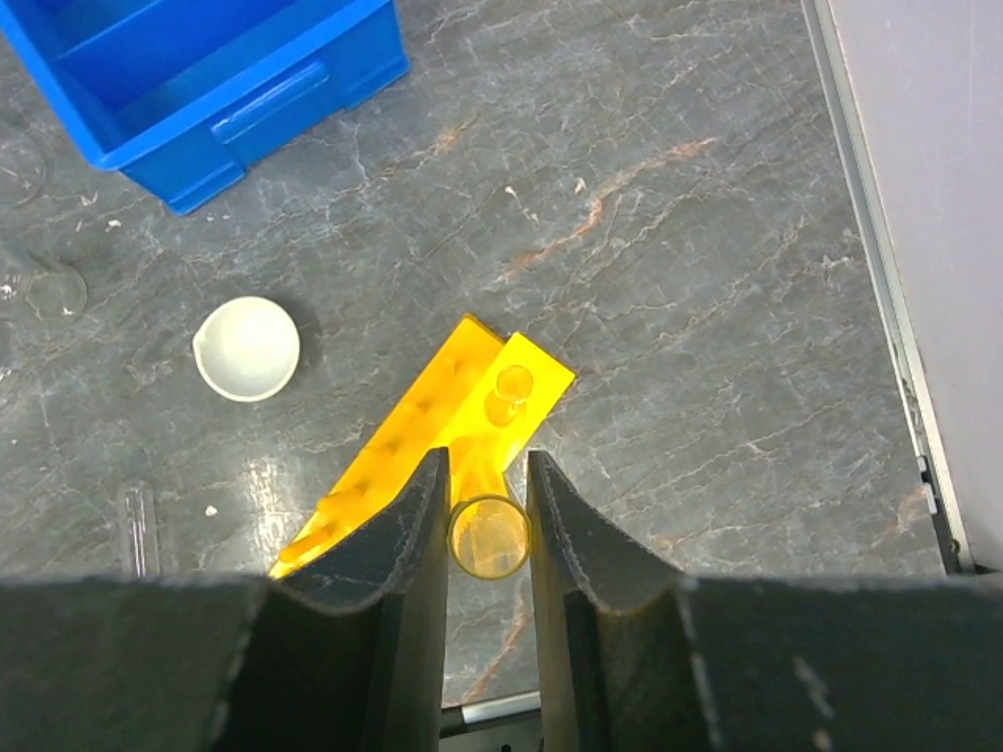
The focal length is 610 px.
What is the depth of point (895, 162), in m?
0.410
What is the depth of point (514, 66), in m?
0.424
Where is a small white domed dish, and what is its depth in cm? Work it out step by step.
Pixel: (245, 345)
Edge pixels: (211, 386), (285, 312)
Size in pixels = √((285 - 211)² + (386 - 312)²) = 105 px
Real size ≈ 6.5 cm
Depth = focal length × real size / size in pixels = 610 × 6.5 / 105 = 37.8 cm
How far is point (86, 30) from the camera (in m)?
0.411
